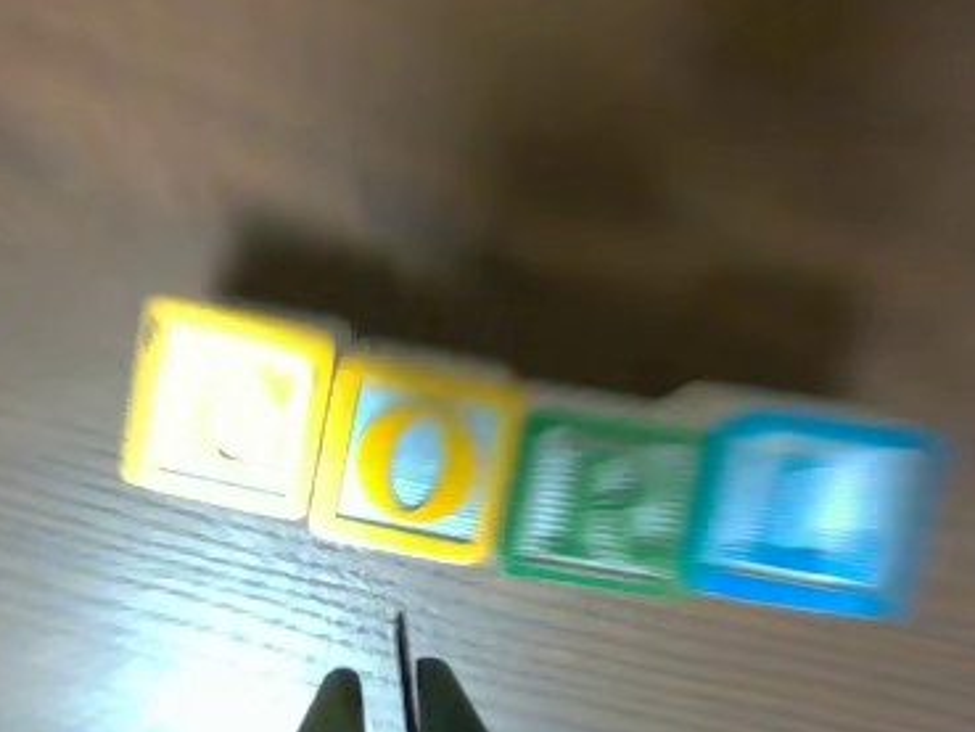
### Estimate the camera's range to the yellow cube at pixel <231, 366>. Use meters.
0.133 meters

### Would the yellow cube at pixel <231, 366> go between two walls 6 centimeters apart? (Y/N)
Y

